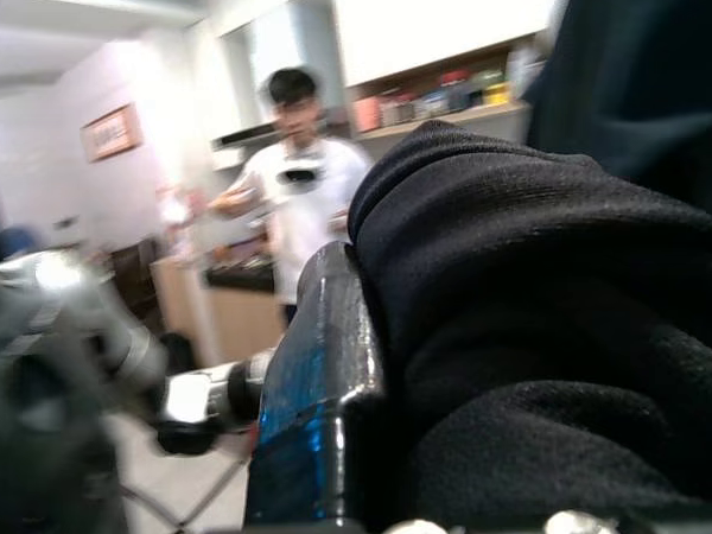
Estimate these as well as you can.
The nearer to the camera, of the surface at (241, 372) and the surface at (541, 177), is the surface at (541, 177).
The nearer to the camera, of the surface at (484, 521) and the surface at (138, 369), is the surface at (484, 521).
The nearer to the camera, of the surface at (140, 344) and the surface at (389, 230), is the surface at (389, 230).
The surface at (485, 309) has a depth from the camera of 6.0 cm.
